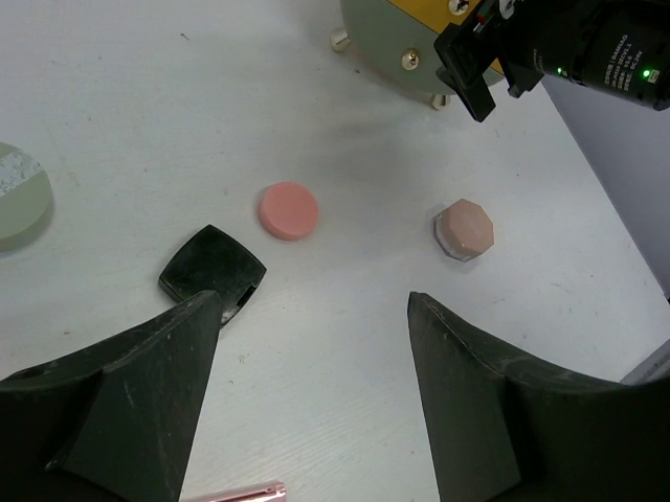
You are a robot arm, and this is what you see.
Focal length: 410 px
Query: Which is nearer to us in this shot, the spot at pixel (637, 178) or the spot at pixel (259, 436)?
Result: the spot at pixel (259, 436)
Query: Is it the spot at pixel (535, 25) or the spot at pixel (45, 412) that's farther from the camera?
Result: the spot at pixel (535, 25)
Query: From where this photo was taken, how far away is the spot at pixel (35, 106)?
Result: 331 millimetres
